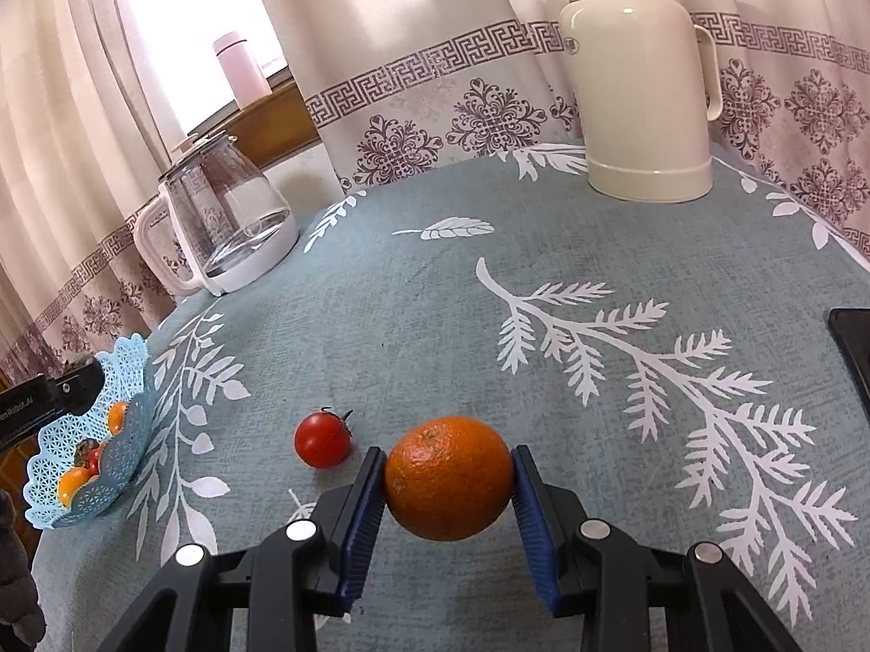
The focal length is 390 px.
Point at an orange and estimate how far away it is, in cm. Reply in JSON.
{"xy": [450, 475], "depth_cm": 10.0}
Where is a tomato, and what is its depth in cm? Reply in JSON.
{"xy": [320, 435], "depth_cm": 17.5}
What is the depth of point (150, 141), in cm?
47.1
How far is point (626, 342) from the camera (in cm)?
18.0
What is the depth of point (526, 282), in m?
0.237
